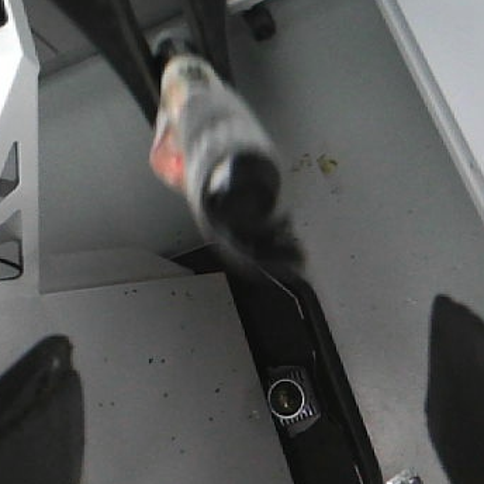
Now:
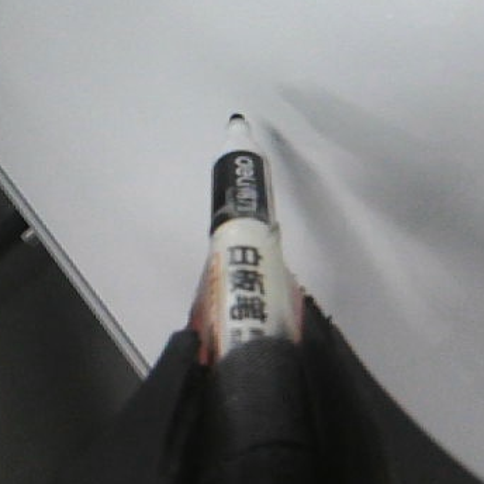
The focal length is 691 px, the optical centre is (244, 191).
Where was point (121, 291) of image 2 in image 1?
[459, 47]
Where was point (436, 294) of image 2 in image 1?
out of view
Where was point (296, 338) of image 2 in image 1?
on the gripper
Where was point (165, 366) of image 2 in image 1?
on the gripper
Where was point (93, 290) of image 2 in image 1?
[415, 42]
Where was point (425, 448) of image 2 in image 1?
on the gripper
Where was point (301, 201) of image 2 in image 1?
out of view
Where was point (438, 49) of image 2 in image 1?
out of view
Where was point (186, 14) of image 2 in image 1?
out of view
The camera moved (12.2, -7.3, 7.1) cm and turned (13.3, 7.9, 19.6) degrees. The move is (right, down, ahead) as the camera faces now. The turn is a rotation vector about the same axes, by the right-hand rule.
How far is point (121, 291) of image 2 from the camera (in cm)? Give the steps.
Match in image 1: (459, 47)
Lens distortion: small
Without the rotation = (459, 47) rotated by (-13.3, -7.9, -19.6) degrees = (325, 164)
Disparity in x = 325 - 121 = 204 px
Pixels from centre = 325 - 244 = 81 px
Depth = (focal length * move right - pixels from centre * move ahead) / disparity = (691 * 12.2 - 81 * 7.1) / 204 = (8430.2 - 575.1) / 204 = 7855.1 / 204 = 38.5 cm
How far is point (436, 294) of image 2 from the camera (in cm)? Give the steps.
Match in image 1: out of view, so can't triangulate
Depth ~ 19.6 cm
